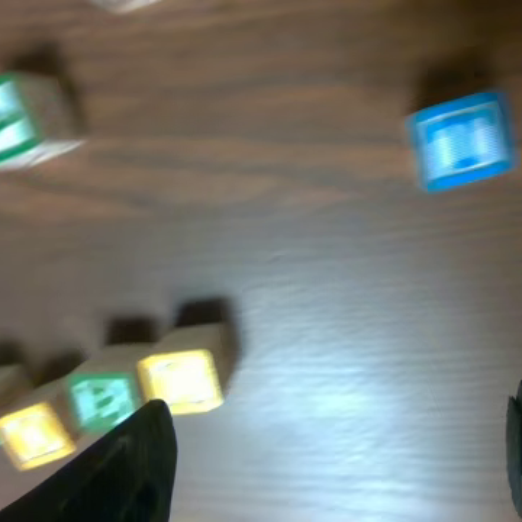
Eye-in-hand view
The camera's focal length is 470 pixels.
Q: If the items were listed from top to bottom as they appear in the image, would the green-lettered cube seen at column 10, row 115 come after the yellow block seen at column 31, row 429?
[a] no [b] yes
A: a
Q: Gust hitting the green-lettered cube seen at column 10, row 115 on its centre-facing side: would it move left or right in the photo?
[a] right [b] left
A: b
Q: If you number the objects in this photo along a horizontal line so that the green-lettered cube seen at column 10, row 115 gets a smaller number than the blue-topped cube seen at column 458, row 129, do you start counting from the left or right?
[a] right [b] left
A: b
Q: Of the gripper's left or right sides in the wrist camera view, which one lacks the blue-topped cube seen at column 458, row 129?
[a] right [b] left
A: b
